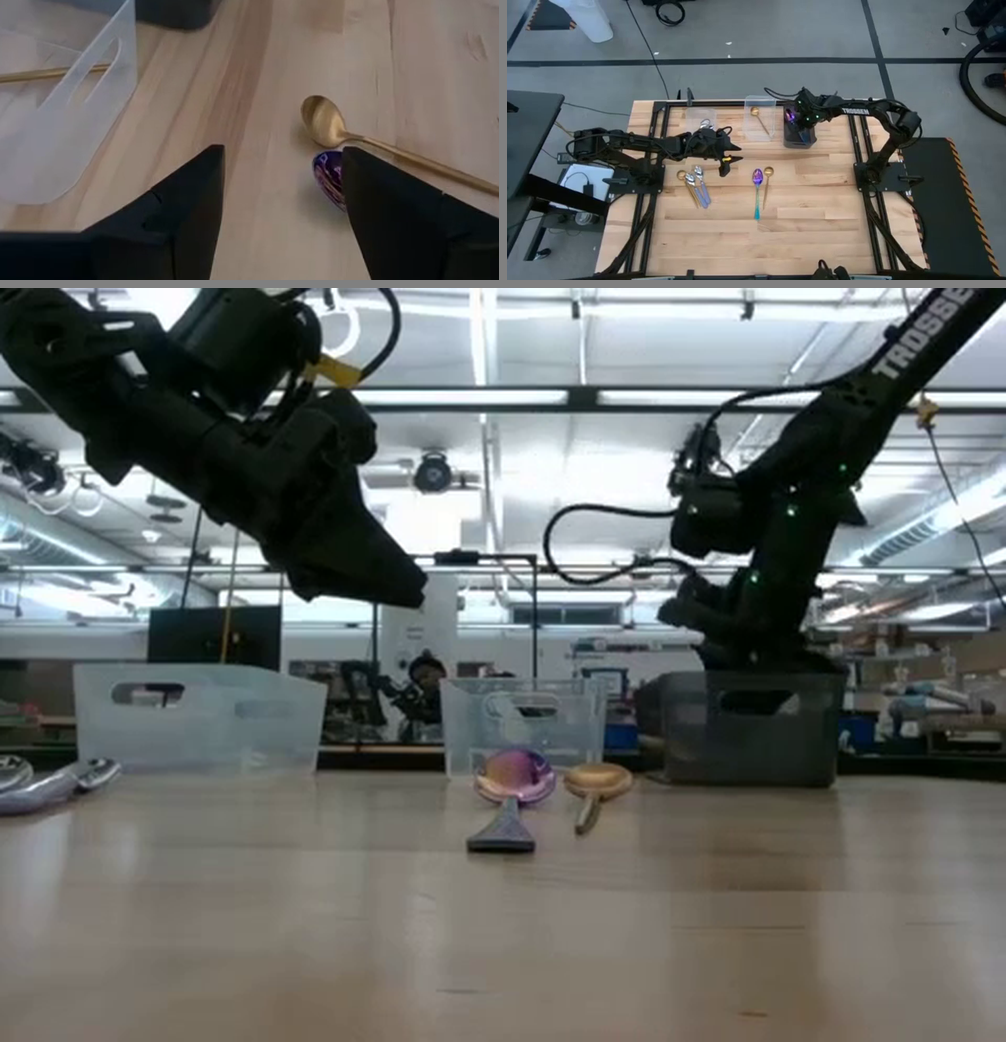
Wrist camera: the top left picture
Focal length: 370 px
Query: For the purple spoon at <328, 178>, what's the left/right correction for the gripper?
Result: 3.2 cm right
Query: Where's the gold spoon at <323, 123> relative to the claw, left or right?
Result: right
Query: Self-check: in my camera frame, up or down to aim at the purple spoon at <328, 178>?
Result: down
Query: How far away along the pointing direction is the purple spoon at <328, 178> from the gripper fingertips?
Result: 9.4 cm
